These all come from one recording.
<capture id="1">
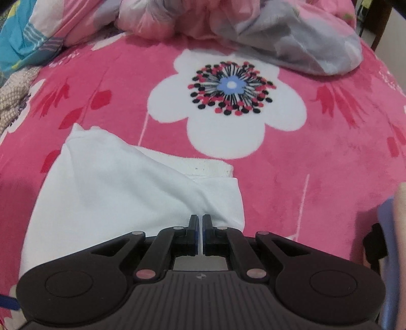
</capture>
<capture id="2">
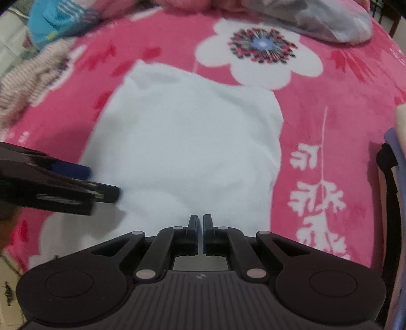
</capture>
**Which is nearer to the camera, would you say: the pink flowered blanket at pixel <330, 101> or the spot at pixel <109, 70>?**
pink flowered blanket at pixel <330, 101>

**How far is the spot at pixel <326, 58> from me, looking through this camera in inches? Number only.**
10.3

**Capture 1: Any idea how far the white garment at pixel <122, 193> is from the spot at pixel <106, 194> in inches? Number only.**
0.7

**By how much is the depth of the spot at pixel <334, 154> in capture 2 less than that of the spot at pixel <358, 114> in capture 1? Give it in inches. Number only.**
1.6

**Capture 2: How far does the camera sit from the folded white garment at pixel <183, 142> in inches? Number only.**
8.4

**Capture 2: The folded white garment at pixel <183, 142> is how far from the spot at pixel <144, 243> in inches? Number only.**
5.9

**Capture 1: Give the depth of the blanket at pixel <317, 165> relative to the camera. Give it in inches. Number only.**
8.2

